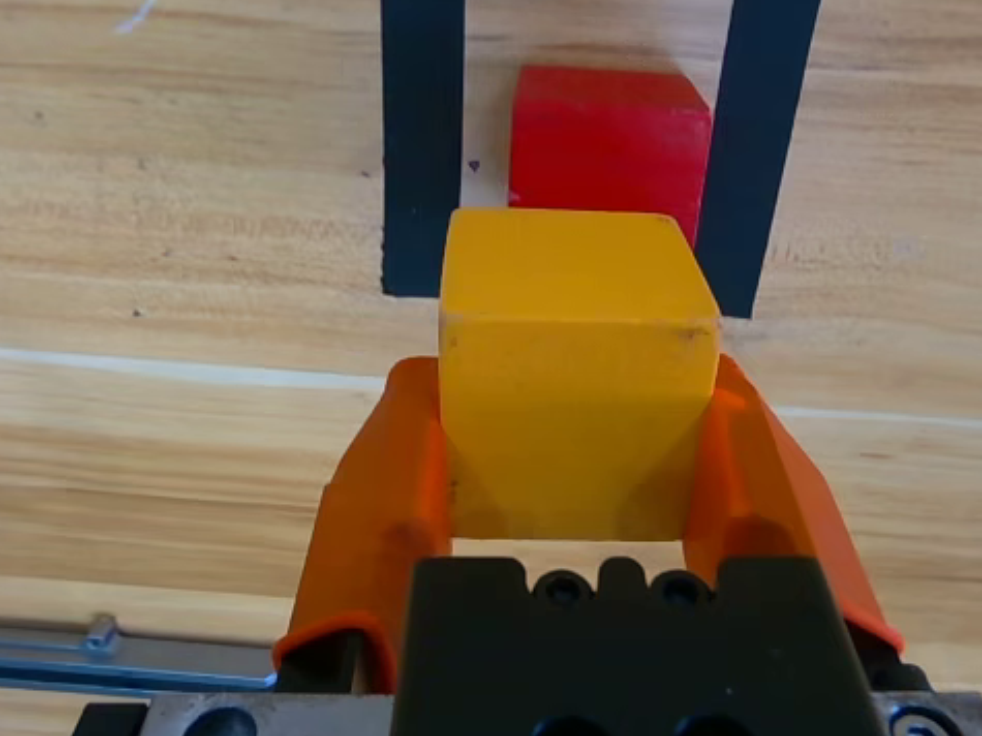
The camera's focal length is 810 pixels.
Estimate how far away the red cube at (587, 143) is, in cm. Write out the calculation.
Physical size ~ 4.0 cm
Edges: (513, 131), (705, 162)
Size in the image = sqrt((705 - 513)**2 + (162 - 131)**2) = 194 px
Distance from the camera = focal length * physical size / size in the image = 810 * 4.0 / 194 = 16.7 cm
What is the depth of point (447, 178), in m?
0.209
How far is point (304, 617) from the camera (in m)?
0.090
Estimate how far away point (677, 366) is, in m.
0.118
